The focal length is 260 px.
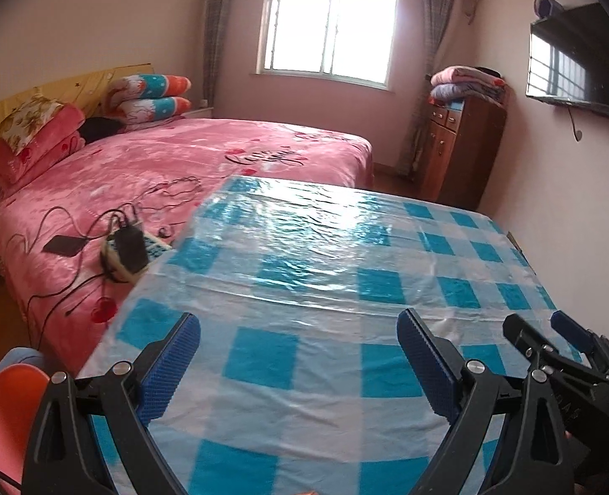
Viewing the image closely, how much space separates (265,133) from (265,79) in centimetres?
152.4

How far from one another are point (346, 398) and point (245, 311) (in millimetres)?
124

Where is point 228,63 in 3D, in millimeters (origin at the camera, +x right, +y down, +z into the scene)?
(-841, -2070, 2257)

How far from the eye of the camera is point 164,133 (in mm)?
1290

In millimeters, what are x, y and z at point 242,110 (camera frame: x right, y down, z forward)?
(-689, -1532, 2532)

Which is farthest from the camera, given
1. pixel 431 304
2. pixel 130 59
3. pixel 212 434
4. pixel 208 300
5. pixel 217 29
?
pixel 217 29

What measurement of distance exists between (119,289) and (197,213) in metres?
0.190

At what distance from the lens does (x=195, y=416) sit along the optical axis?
0.148 meters

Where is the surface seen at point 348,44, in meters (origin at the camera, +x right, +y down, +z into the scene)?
(0.458, -2.032, 1.962)

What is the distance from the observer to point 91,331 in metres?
0.261

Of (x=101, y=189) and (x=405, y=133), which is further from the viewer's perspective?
(x=405, y=133)

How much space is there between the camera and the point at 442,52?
1594mm

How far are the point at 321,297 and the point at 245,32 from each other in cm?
303.4

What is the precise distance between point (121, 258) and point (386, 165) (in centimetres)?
258.8

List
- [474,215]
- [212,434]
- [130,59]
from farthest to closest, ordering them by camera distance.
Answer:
[130,59], [474,215], [212,434]

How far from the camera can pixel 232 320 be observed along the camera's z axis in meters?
0.228

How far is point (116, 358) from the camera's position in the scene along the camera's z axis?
0.168 meters

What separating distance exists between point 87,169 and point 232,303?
3.773 feet

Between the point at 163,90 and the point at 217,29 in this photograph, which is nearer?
the point at 163,90

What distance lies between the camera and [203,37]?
80.37 inches

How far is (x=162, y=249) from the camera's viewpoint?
1.345 ft

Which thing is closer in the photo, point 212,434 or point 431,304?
point 212,434

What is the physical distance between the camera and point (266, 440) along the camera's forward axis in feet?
0.468
